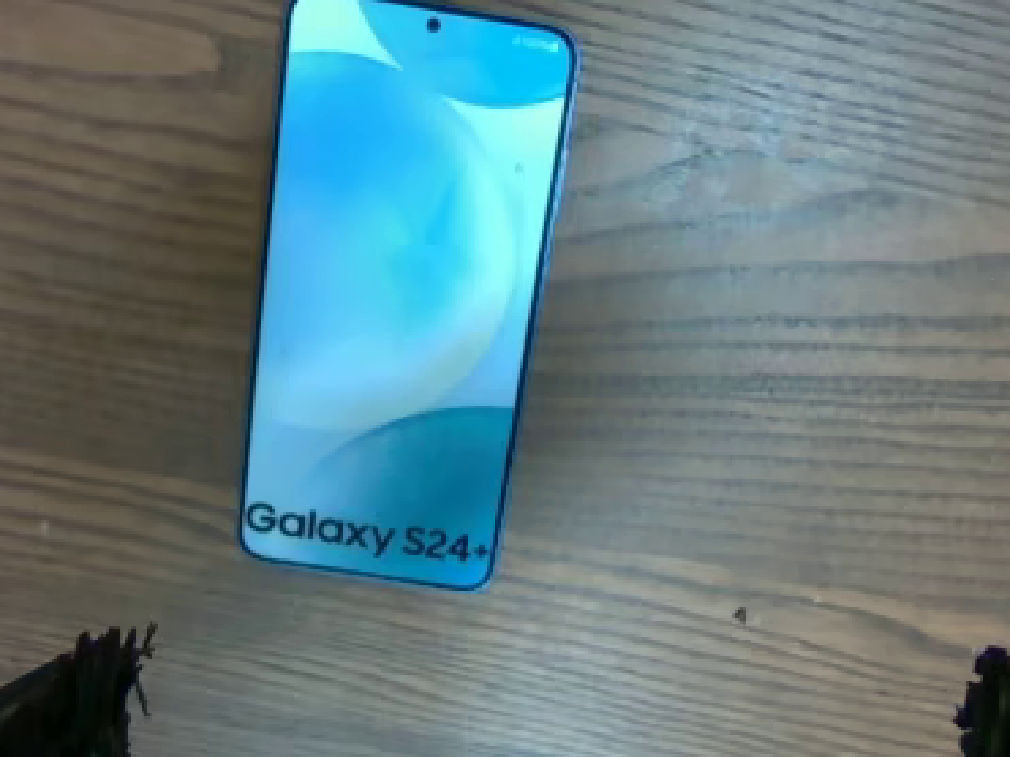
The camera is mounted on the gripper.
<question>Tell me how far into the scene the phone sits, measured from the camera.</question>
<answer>Around 22.5 cm</answer>
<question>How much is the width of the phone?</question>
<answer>Around 7.4 cm</answer>
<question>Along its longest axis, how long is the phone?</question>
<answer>Around 15.6 cm</answer>
